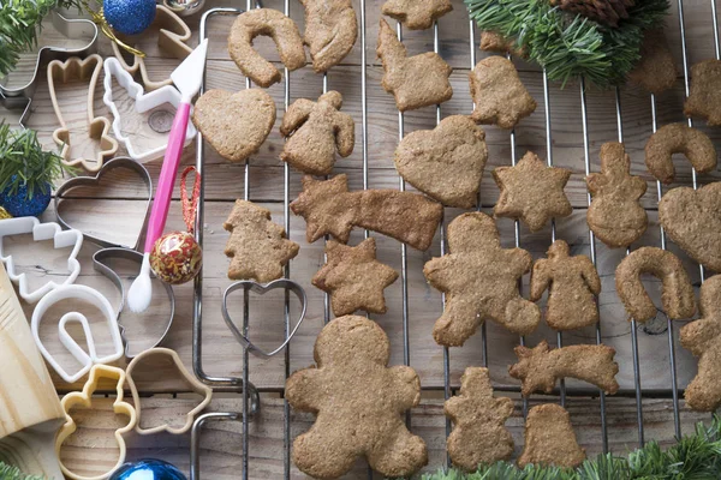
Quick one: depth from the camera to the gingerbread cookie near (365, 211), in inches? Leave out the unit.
36.7
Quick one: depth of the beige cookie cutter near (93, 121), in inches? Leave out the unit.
37.6
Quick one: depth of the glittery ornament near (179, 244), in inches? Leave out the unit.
34.7
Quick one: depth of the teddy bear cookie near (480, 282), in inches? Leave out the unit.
36.4
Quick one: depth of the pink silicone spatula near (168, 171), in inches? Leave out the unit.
36.2
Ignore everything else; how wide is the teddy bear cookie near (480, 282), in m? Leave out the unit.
0.072
